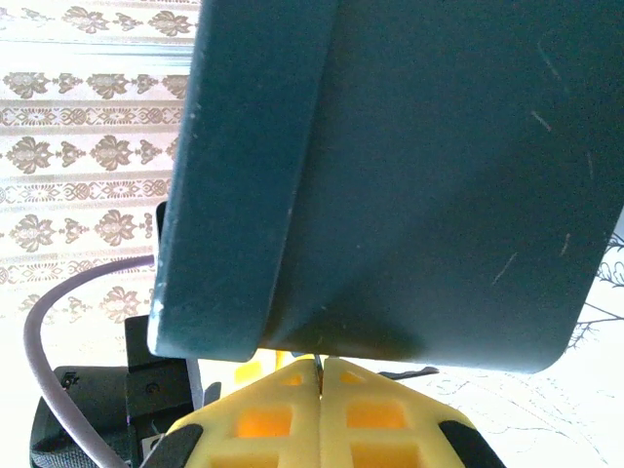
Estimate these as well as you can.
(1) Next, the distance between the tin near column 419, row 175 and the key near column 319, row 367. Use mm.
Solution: 51 millimeters.
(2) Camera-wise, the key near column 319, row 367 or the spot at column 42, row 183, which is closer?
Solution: The key near column 319, row 367.
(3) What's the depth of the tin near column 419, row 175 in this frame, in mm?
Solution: 54 millimeters.
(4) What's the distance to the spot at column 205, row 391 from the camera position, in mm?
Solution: 125 millimeters.
